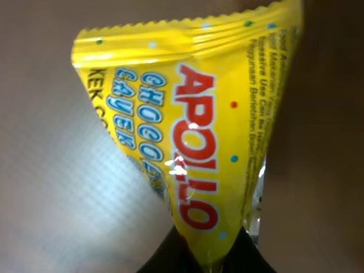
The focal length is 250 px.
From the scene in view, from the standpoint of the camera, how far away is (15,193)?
196mm

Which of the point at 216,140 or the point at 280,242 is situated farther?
the point at 280,242

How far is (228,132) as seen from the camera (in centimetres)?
7.4

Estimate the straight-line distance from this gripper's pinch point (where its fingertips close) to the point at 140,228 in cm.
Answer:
11.1

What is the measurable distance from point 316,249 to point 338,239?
18mm

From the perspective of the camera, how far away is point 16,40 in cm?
17.0

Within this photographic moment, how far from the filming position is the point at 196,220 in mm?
69

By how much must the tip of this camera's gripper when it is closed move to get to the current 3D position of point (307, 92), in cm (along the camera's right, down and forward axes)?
(7.5, -6.3, 6.1)

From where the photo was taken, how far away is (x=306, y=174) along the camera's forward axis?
0.169 m

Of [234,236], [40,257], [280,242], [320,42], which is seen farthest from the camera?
[40,257]

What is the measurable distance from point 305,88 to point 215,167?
0.118 metres

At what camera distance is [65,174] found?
188 mm

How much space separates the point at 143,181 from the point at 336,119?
14.3cm

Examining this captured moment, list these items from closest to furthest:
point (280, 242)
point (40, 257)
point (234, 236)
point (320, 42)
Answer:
1. point (234, 236)
2. point (320, 42)
3. point (280, 242)
4. point (40, 257)

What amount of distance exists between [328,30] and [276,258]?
6.67 inches

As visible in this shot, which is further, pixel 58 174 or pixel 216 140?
pixel 58 174

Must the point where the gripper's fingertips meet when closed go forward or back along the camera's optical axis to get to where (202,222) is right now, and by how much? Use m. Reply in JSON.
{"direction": "back", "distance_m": 0.026}

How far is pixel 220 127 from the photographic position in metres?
0.074

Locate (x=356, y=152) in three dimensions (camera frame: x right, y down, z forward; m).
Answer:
(0.123, 0.012, 0.161)

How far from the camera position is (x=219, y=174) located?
0.071 meters

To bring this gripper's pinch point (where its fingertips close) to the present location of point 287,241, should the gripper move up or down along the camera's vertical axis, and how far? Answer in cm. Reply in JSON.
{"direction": "down", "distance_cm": 4.7}

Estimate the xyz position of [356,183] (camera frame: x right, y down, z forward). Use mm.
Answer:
(127, 34, 166)

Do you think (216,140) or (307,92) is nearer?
(216,140)

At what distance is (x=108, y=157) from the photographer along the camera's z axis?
182 millimetres

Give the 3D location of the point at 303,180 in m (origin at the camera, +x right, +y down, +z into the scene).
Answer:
(0.087, 0.032, 0.170)

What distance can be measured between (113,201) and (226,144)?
140 mm

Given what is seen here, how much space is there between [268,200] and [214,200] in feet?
0.404
